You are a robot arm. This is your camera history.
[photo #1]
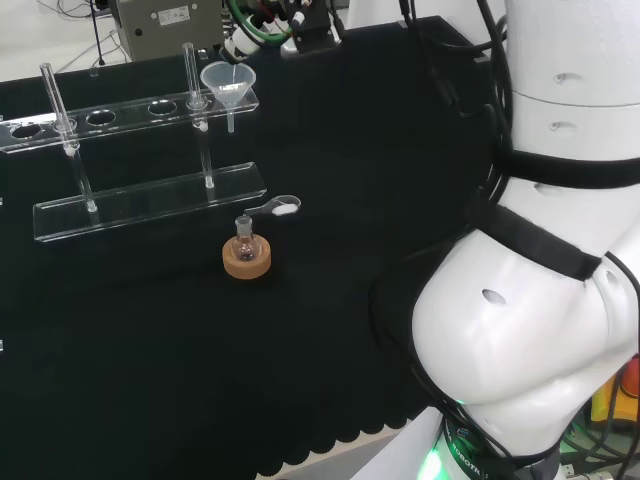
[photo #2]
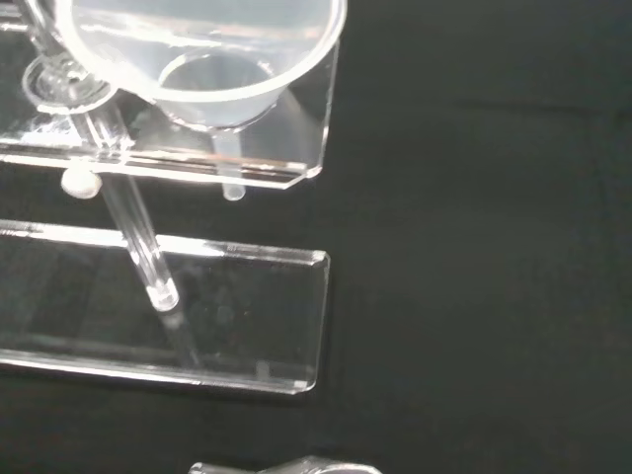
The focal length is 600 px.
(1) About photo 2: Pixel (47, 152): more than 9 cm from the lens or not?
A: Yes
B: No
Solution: A
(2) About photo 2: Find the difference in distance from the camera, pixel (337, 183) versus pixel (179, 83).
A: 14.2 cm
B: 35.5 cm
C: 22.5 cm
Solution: C
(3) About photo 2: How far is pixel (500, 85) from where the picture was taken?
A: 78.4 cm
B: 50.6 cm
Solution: B
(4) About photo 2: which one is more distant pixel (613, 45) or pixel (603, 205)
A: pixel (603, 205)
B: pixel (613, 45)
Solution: B
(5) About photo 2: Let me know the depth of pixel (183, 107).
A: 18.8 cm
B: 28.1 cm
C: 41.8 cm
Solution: A
